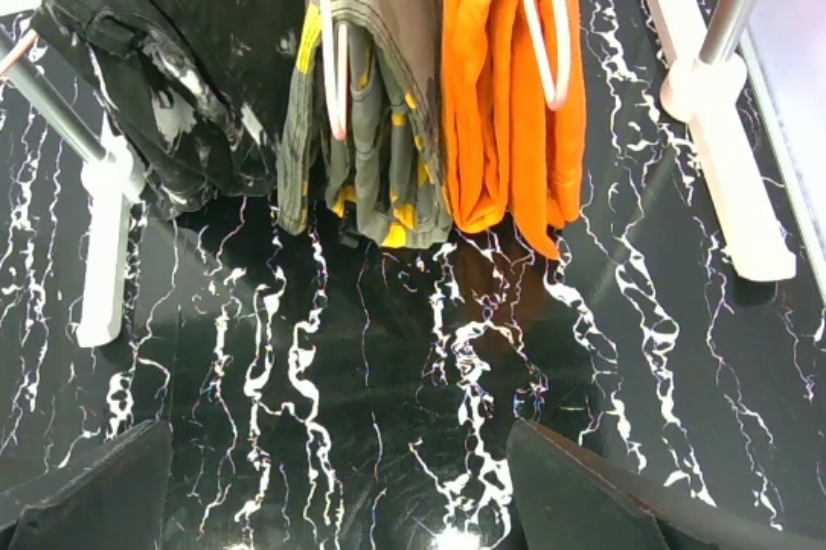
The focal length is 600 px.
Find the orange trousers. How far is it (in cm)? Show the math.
Pixel: (515, 150)
Edge pixels: (444, 122), (585, 122)
Size in the image = 585 − 444 = 141 px
Real size ≈ 8.6 cm
Distance = focal length × real size / size in the image = 600 × 8.6 / 141 = 36.6 cm
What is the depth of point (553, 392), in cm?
45.0
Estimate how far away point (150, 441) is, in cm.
13.5
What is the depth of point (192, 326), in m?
0.536
